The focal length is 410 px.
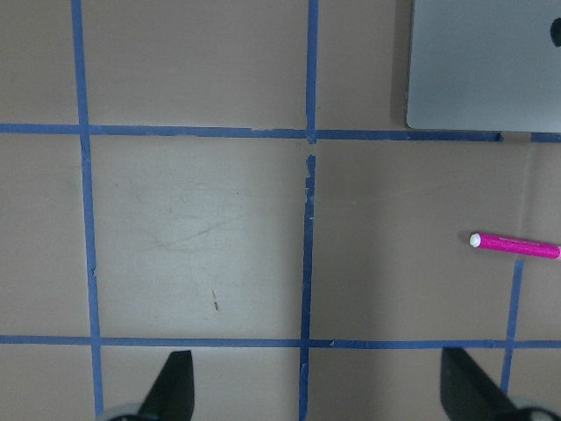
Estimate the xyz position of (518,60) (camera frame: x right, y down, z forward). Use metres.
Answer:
(0.242, -0.157, 0.417)

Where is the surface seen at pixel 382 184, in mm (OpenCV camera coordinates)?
(109, -30, 445)

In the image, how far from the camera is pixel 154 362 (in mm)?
476

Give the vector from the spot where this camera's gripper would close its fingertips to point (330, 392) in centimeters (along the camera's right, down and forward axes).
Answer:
(4.4, 15.8, 32.6)

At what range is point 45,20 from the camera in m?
0.411

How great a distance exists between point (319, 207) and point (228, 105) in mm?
146

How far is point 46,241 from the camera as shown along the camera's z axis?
17.70 inches

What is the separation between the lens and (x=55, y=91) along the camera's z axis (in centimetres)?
42.3

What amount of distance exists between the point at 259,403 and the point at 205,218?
9.16 inches

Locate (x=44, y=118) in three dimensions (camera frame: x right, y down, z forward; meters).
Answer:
(-0.251, -0.098, 0.428)

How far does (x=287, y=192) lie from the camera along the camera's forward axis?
0.445m

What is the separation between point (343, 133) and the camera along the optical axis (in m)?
0.435

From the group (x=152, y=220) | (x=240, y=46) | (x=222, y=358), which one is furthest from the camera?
(x=222, y=358)

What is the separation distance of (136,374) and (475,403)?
447mm

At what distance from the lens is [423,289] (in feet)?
1.530

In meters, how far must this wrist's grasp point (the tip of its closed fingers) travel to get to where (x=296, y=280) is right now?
0.303

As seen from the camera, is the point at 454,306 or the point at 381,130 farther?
the point at 454,306

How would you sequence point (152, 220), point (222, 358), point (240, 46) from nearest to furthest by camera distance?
point (240, 46) < point (152, 220) < point (222, 358)

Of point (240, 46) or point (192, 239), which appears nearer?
point (240, 46)

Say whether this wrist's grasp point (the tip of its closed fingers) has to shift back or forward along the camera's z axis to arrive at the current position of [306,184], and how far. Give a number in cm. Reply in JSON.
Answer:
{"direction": "forward", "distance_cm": 28.3}

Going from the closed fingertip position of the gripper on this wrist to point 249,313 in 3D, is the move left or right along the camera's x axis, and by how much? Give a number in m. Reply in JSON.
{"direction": "left", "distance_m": 0.051}

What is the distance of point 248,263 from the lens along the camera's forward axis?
45.8 centimetres

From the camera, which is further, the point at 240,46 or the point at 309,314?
the point at 309,314

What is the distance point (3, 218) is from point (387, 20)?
0.463 m

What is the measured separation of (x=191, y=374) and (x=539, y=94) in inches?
17.66

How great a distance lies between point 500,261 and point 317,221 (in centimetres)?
21.4

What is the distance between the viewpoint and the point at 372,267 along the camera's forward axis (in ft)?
1.512
